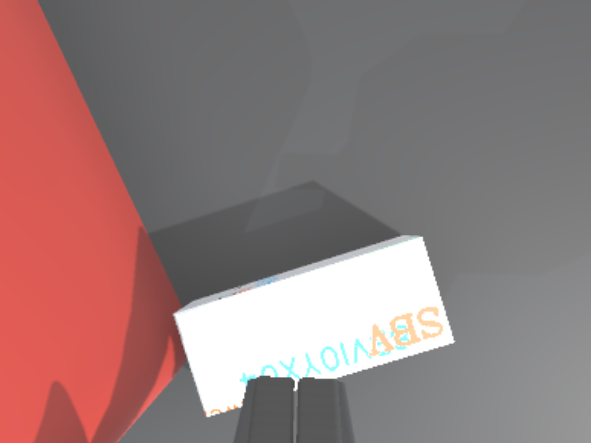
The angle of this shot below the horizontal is 89 degrees.
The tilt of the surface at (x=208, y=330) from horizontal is 0 degrees.
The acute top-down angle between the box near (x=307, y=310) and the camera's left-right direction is 18 degrees.
